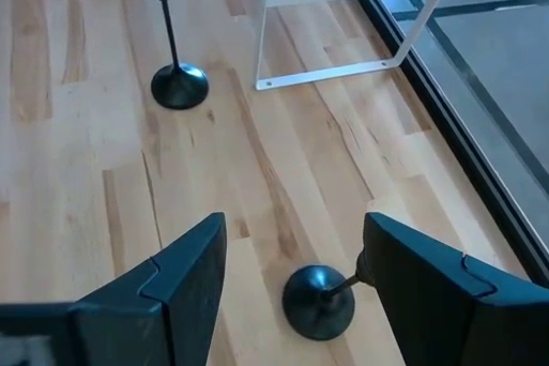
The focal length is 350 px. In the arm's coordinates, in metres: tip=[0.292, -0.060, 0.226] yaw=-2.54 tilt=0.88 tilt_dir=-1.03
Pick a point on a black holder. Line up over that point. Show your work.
Black holder: pixel (180, 88)
Going straight down, the gripper lands at: (263, 321)
Gap right in the picture ≈ -0.103 m
Gap up in the picture ≈ 0.250 m
Picture right, in the arm's axes = (cos(yaw), sin(yaw)) = (cos(-2.54), sin(-2.54)) = (-0.824, -0.566)
Picture up, in the arm's axes = (-sin(yaw), cos(yaw)) = (0.566, -0.824)
Move = gap right × picture right + gap up × picture up = -0.103 × (-0.824, -0.566) + 0.250 × (0.566, -0.824) = (0.226, -0.148) m
Target = tip + move = (0.292, -0.060) + (0.226, -0.148) = (0.518, -0.208) m
Length of the move = √(0.226² + (-0.148)²) = 0.270 m
Lined up to begin with (within 0.02 m)? 0.270 ≥ 0.02, so no
